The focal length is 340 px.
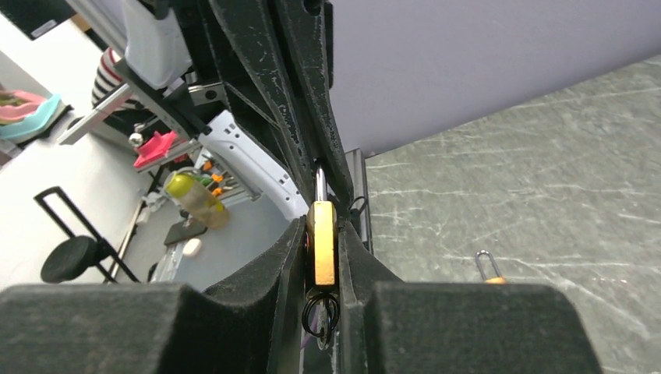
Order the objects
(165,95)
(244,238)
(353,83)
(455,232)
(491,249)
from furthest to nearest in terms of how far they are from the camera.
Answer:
1. (244,238)
2. (353,83)
3. (455,232)
4. (491,249)
5. (165,95)

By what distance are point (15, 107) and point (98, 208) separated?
0.870m

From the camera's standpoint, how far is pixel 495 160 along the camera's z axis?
62.7cm

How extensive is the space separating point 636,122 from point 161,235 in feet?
8.817

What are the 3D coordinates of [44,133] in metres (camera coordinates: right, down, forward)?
(-2.139, -0.380, 2.450)

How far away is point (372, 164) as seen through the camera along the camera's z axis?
0.778m

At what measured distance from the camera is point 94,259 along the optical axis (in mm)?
1638

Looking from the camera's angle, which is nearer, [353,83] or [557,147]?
[557,147]

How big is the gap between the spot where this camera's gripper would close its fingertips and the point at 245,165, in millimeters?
365

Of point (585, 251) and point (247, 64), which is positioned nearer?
point (247, 64)

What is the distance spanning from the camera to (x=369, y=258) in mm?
97

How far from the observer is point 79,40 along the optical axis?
3.043m

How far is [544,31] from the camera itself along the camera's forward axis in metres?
0.630

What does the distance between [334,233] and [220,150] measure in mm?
399

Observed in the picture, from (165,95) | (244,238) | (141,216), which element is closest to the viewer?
(165,95)

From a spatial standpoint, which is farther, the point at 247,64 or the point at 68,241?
the point at 68,241

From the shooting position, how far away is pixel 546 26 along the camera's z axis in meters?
0.624

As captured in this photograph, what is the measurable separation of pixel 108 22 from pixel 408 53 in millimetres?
549

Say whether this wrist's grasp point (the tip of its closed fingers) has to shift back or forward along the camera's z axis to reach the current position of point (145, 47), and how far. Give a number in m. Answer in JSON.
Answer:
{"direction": "forward", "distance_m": 0.197}

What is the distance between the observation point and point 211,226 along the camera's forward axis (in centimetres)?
87.2

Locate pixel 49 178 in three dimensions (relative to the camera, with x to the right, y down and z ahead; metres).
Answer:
(-2.020, -0.047, 2.352)

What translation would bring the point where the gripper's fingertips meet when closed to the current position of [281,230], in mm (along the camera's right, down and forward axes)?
(-119, 82, 613)

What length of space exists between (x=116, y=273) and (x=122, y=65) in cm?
226.7

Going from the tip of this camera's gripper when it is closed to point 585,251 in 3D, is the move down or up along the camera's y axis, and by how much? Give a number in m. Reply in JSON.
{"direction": "down", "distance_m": 0.071}

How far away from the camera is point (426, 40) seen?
2.114 feet

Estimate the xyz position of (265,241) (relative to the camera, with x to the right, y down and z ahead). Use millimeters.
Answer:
(-160, 125, 761)

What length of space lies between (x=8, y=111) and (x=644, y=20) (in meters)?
3.297
